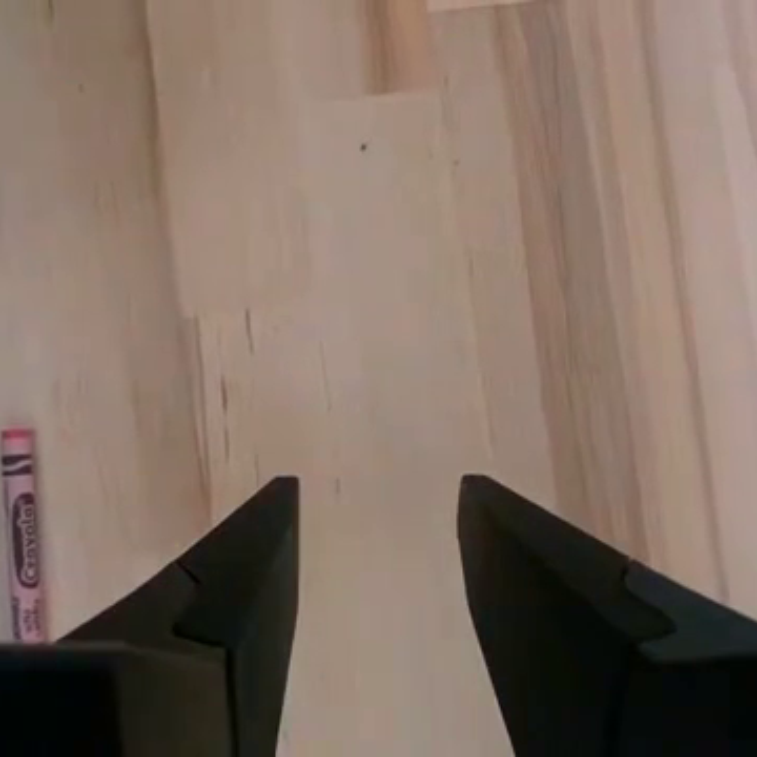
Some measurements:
> Is the pink-tipped crayon closer to the image's left edge than to its right edge? Return JSON.
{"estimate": "yes"}
> For the pink-tipped crayon to come early in a sideways sweep across the picture, which side should the sweep start on, right or left? Return JSON.
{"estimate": "left"}
